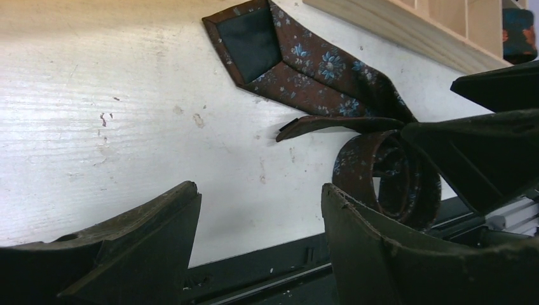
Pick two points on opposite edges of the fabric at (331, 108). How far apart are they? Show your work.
Real size ~ 27.0 cm
Edges: (210, 16), (440, 191)
Size in the image = sqrt((440 - 210)**2 + (191 - 16)**2) = 289 px
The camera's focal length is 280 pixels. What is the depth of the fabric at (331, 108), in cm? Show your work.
Distance = focal length * real size / size in the image = 280 * 27.0 / 289 = 26.2 cm
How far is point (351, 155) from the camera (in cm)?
26.4
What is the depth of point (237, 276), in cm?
22.0
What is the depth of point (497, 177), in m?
0.175
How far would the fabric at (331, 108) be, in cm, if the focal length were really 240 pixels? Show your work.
Distance = focal length * real size / size in the image = 240 * 27.0 / 289 = 22.4 cm
